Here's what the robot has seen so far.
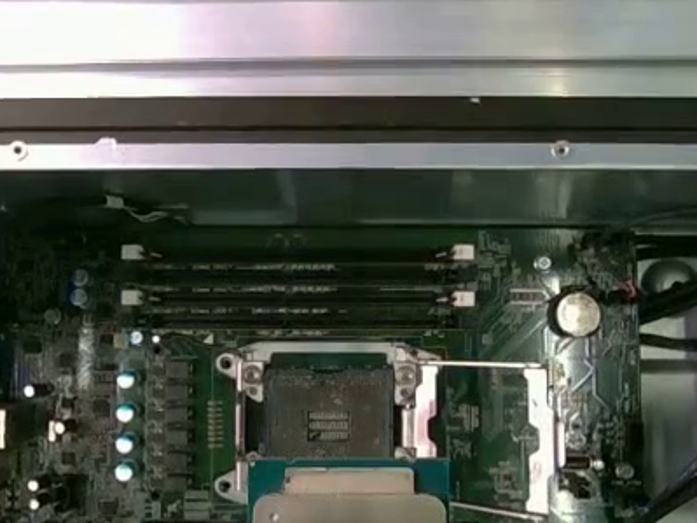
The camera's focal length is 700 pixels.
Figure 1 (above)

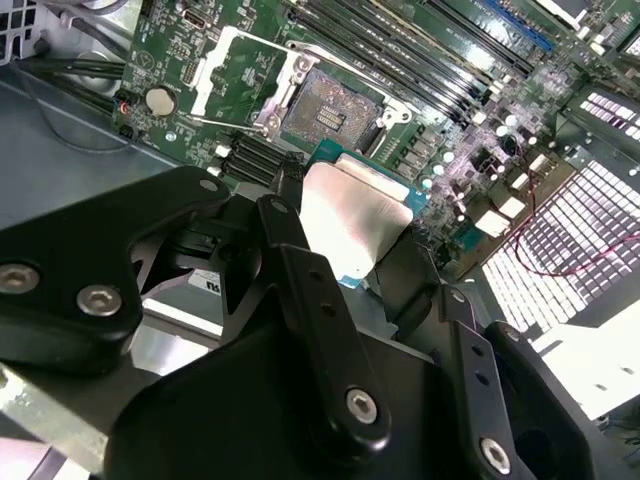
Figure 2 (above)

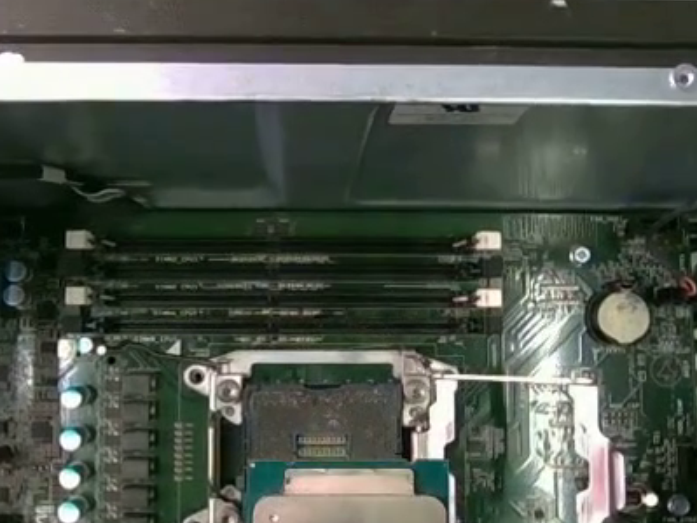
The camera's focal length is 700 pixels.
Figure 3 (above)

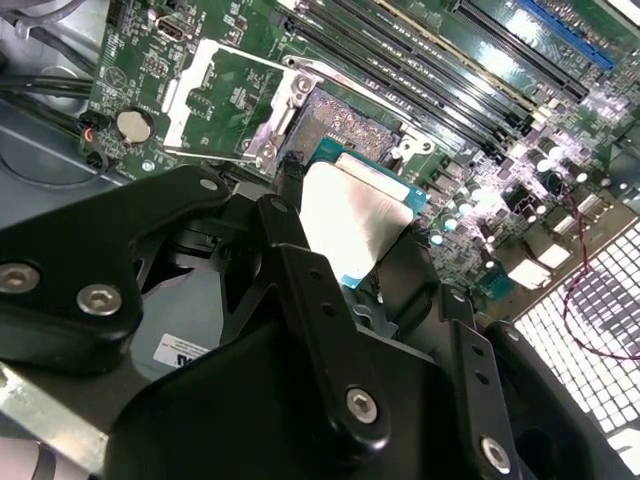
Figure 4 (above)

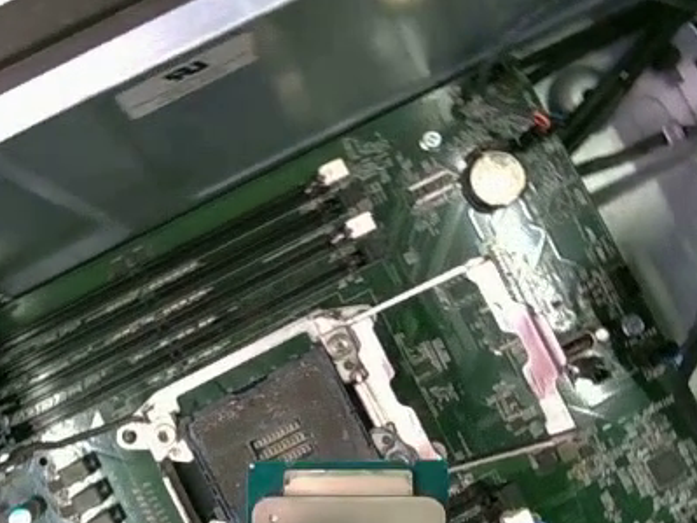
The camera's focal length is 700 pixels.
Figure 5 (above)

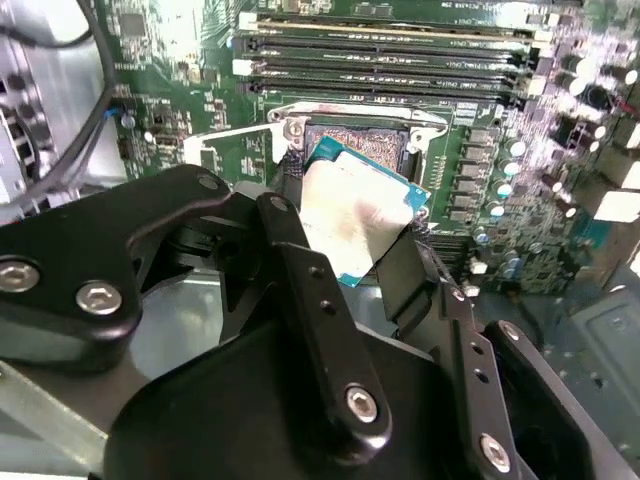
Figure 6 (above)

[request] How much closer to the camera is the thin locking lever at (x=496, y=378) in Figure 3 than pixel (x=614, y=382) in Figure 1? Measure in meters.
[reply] 0.059m
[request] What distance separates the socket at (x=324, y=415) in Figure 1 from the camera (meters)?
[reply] 0.311m
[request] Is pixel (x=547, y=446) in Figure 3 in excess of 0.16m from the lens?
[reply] yes
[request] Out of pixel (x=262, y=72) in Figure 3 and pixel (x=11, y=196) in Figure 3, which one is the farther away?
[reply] pixel (x=11, y=196) in Figure 3
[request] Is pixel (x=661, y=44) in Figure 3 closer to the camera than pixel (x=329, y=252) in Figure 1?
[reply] yes
